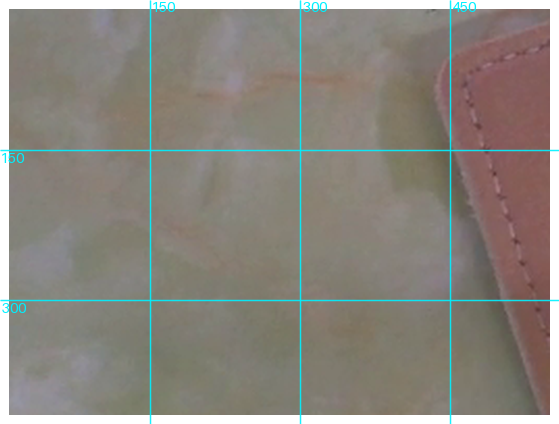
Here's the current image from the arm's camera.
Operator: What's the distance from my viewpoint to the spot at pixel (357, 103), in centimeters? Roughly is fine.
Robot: approx. 11 centimetres
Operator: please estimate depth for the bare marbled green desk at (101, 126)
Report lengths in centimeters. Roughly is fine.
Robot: approx. 12 centimetres
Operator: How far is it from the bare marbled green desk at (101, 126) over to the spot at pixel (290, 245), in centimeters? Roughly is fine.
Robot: approx. 3 centimetres
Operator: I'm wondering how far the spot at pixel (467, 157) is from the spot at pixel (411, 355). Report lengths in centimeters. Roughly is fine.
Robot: approx. 3 centimetres
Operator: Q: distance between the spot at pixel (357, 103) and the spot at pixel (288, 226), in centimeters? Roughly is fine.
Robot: approx. 2 centimetres
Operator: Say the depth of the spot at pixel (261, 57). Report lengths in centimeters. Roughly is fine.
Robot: approx. 11 centimetres
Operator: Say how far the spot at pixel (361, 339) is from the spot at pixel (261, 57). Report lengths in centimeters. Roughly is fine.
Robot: approx. 4 centimetres
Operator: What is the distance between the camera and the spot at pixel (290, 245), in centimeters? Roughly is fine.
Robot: approx. 11 centimetres
